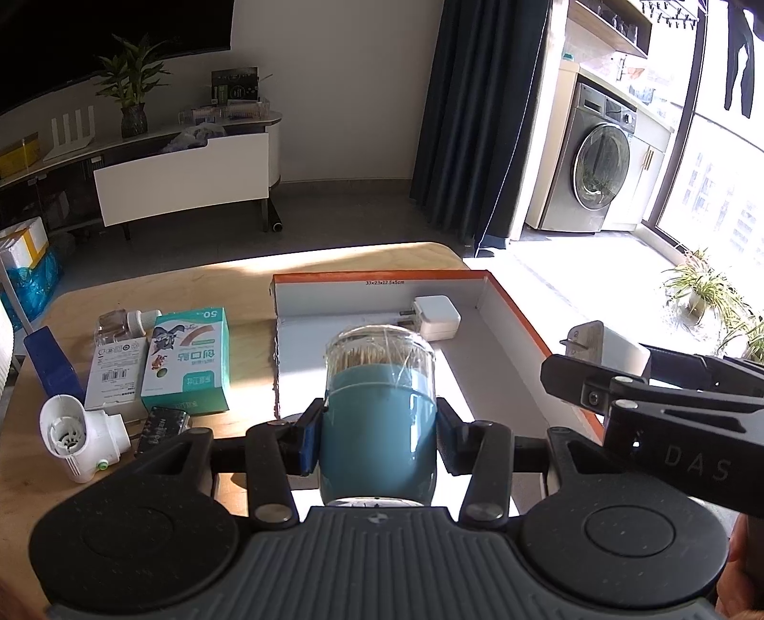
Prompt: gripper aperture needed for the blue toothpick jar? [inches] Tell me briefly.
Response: 1.5 inches wide.

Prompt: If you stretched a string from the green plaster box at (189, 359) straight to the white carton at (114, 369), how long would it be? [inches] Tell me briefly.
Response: roughly 2.5 inches

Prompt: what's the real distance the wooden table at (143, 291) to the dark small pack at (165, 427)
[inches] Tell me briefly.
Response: roughly 7.6 inches

